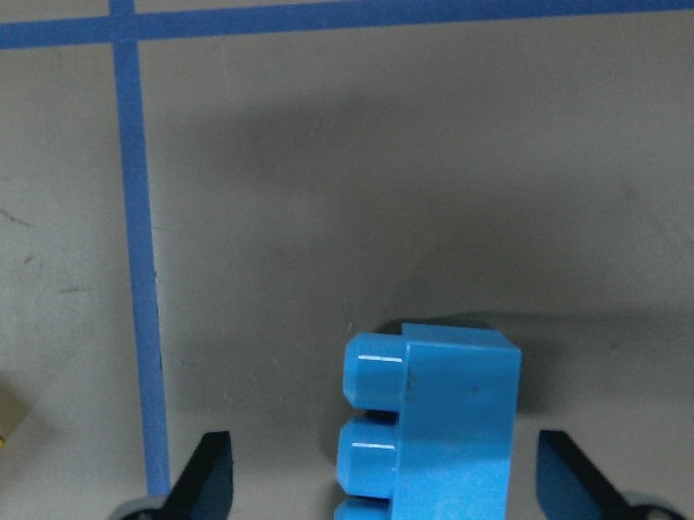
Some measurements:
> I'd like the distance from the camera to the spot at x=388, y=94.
18.8 cm from the camera.
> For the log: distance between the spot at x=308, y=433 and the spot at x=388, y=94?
Approximately 13.5 cm.
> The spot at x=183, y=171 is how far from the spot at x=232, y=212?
About 2.4 cm, straight-line.
